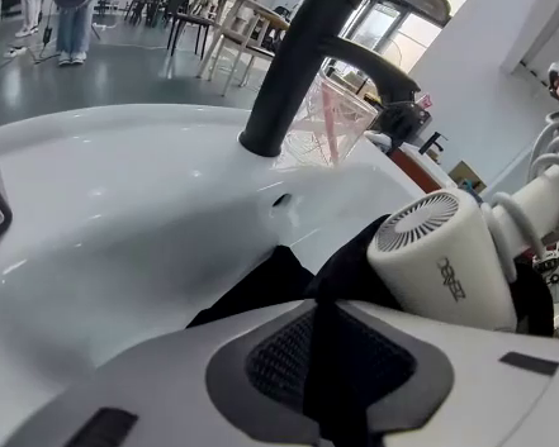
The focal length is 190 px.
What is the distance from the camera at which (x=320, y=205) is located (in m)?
0.27

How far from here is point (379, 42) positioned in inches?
93.64

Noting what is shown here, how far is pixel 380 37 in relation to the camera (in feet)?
7.61

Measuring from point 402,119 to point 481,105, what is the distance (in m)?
1.36

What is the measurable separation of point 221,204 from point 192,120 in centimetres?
9.2

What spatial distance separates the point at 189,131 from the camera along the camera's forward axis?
6.22 inches

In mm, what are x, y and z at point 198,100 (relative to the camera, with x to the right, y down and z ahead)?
(-618, -856, 1217)

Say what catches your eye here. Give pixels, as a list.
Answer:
- sink (104,208)
- black bag (245,286)
- white hair dryer (445,257)

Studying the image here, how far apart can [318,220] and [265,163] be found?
145 mm

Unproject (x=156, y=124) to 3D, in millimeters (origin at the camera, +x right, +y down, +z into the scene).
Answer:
(-107, -79, 143)

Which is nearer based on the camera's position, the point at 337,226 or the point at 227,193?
the point at 227,193

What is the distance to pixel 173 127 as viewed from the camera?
0.15m

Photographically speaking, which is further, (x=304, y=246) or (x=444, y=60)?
(x=444, y=60)

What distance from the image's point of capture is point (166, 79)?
3.990 feet

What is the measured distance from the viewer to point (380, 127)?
236.1 centimetres

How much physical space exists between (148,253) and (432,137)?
1.35 metres

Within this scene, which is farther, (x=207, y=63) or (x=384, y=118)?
(x=384, y=118)

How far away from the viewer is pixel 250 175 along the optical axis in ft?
0.54
